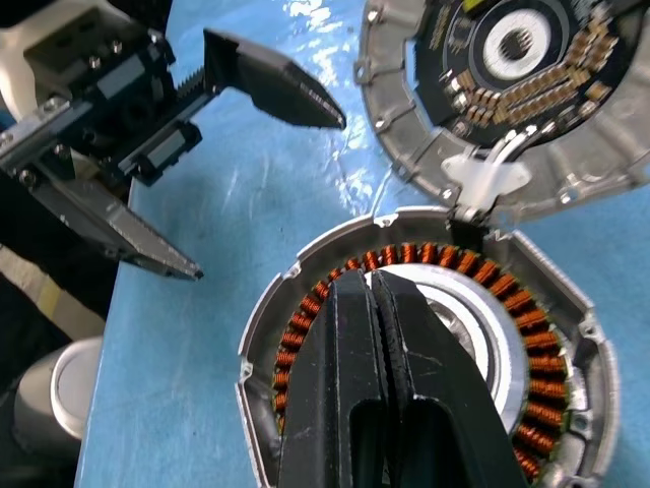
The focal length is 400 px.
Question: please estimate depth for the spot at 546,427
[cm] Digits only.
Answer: 9.0

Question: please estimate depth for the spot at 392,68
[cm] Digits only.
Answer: 12.3

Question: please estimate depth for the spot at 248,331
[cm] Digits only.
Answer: 12.1

